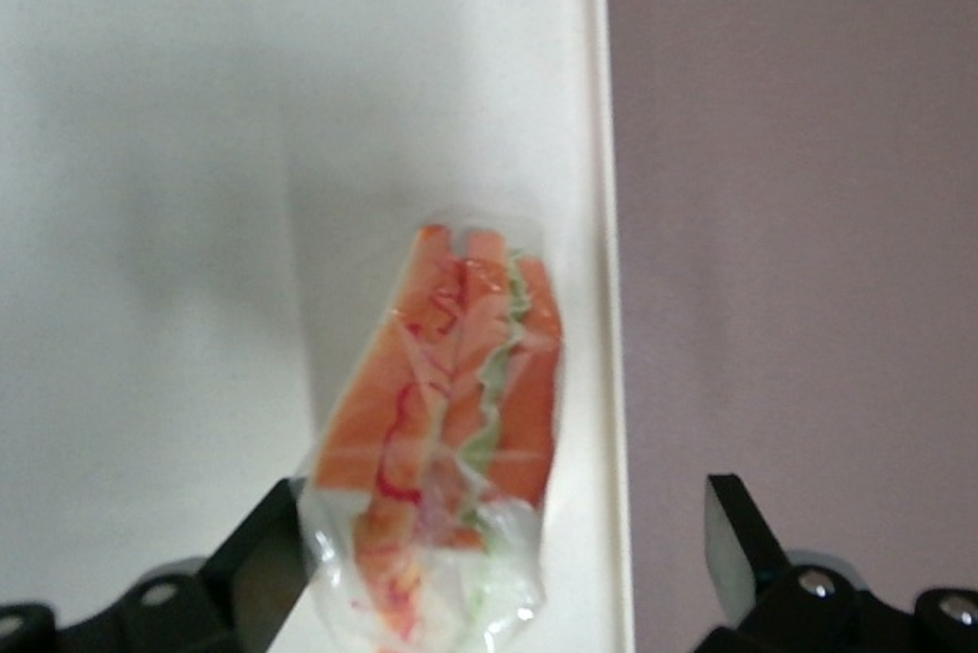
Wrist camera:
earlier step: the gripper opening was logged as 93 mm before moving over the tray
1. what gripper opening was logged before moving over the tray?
the gripper opening was logged as 93 mm.
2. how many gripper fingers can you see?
two of them
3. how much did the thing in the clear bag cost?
can't tell from the photo
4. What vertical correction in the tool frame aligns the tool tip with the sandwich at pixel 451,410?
0.8 in up
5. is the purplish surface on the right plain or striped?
plain
